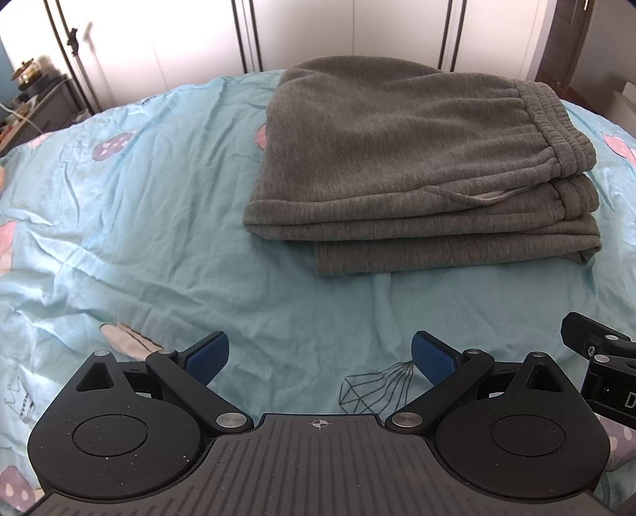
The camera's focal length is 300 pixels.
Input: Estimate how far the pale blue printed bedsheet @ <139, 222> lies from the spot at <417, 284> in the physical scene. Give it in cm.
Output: 28.0 centimetres.
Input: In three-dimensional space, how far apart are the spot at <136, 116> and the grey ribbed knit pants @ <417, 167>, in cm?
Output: 48.7 centimetres.
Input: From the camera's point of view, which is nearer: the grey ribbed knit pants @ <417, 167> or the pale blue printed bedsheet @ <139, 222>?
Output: The grey ribbed knit pants.
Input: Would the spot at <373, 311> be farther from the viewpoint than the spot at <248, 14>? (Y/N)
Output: N.
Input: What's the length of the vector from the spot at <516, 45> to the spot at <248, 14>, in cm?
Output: 118.5 centimetres.
